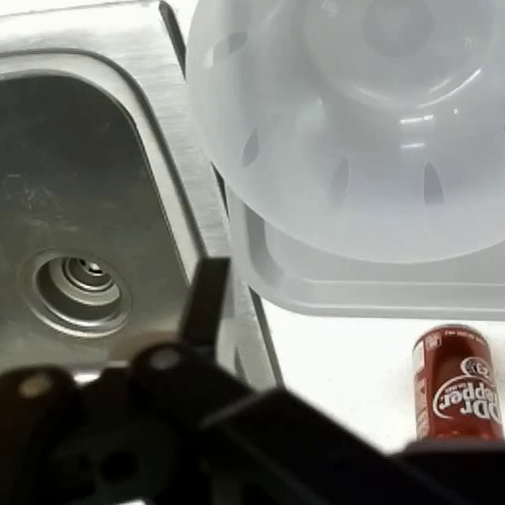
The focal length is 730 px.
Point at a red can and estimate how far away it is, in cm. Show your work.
Position in the image: (457, 402)
Edge pixels: (415, 385), (493, 381)
Span in pixels = sqrt((493 - 415)^2 + (385 - 381)^2) = 78 px
Real span: about 5.2 cm
Depth = focal length * real span / span in pixels = 730 * 5.2 / 78 = 48.7 cm
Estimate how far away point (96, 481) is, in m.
0.107
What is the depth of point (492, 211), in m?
0.385
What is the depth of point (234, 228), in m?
0.484
